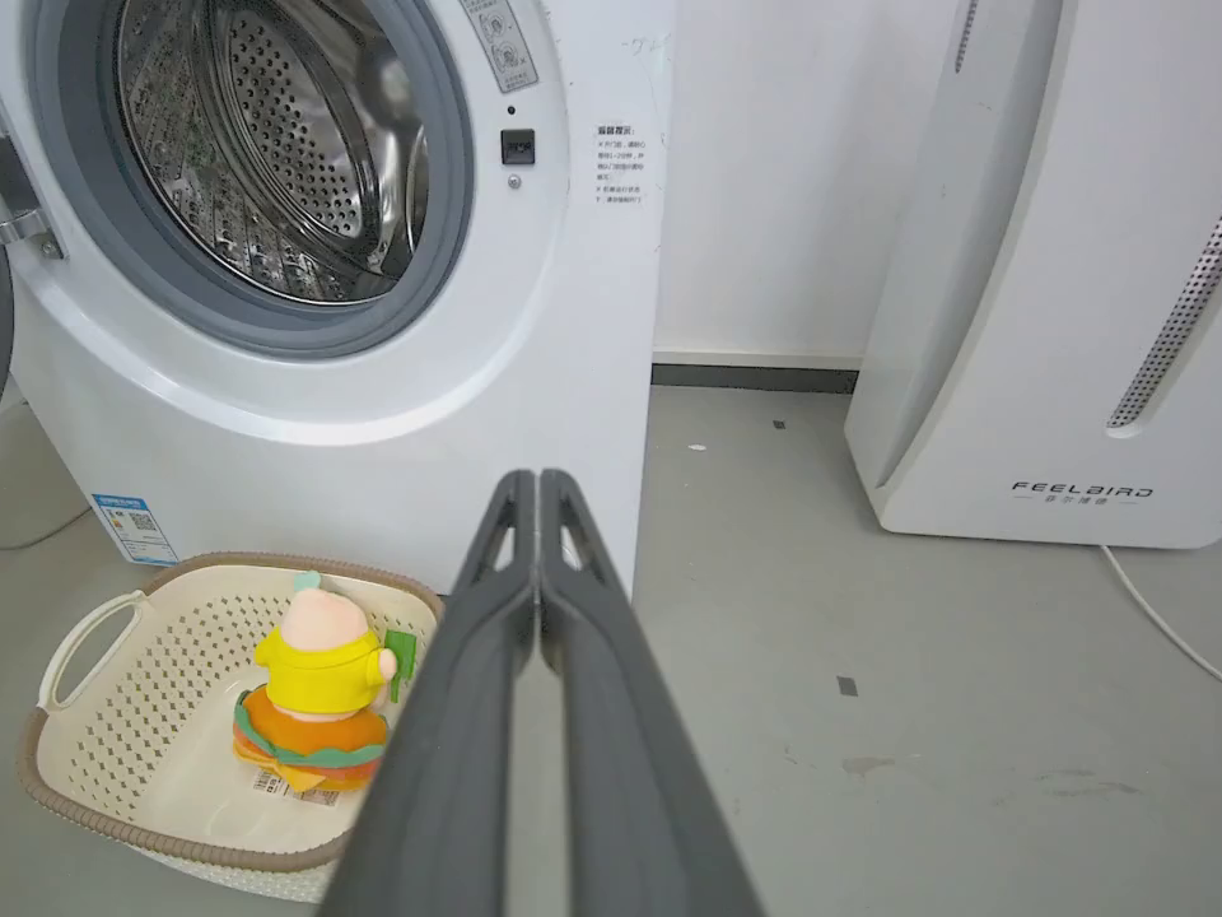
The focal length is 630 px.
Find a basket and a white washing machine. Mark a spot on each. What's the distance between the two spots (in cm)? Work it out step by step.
Basket: at (129, 766), depth ≈ 52.9 cm
White washing machine: at (299, 233), depth ≈ 82.6 cm
Gap in the image plane ≈ 56.1 cm
Depth gap = 82.6 − 52.9 = 29.7 cm
Total distance = √(gap in the image plane² + depth gap²) = √(56.1² + 29.7²) = 63.5 cm
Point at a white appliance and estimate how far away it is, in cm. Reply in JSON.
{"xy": [1102, 367], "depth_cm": 56.8}
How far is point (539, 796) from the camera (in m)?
0.53
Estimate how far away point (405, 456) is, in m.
0.57
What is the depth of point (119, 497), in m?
0.68
